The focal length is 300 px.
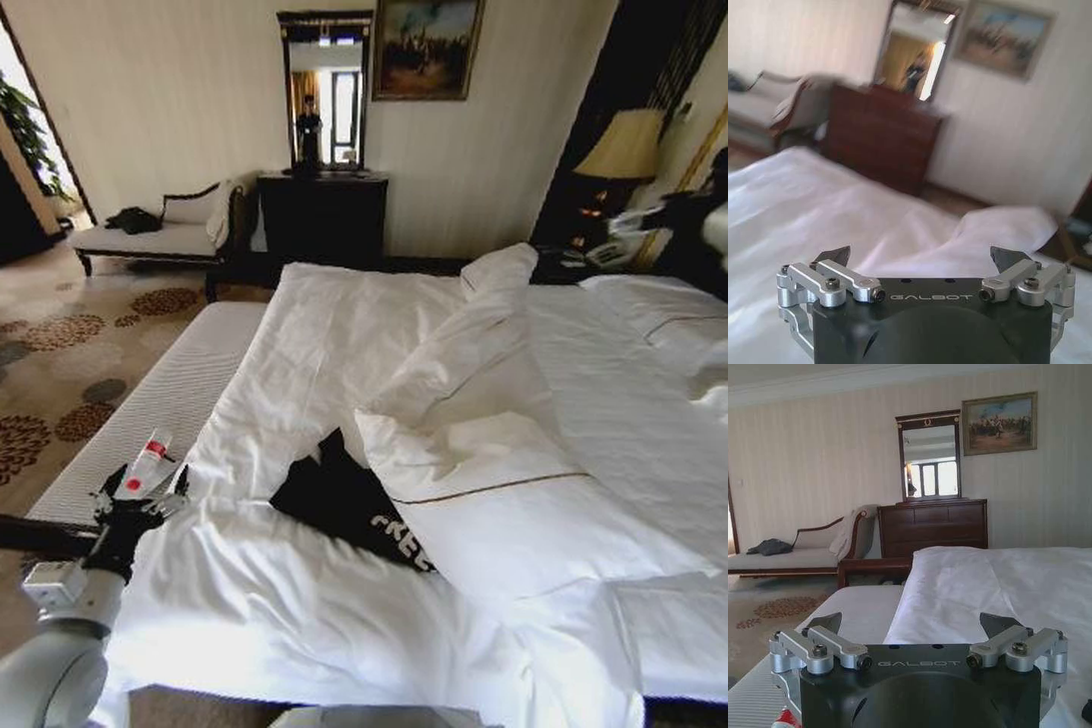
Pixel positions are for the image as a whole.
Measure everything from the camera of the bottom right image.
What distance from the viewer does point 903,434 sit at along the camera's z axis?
3.35m

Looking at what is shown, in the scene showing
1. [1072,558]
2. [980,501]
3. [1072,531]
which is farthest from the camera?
[1072,531]

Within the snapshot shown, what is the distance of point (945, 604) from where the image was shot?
87.1 centimetres

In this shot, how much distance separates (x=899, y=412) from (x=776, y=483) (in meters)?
1.71

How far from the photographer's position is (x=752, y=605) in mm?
2709

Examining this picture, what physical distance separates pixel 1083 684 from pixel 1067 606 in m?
0.35

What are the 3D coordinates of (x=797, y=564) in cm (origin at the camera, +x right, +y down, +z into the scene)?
(-116.4, 19.2, 303.0)

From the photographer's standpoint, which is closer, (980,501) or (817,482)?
(980,501)

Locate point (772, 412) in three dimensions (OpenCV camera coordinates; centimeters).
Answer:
(-164.2, -159.8, 350.4)

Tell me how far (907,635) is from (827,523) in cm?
316.2

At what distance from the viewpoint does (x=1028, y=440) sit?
326.8cm

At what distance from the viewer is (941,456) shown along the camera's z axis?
11.044 feet

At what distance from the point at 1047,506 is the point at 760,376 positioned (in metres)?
3.52

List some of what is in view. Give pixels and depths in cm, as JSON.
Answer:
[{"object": "white duvet", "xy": [1006, 592], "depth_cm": 91.1}]

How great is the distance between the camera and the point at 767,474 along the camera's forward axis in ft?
11.89

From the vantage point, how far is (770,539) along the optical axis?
3.47 m

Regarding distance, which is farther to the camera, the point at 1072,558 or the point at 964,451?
the point at 964,451

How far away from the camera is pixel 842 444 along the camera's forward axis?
11.425 ft
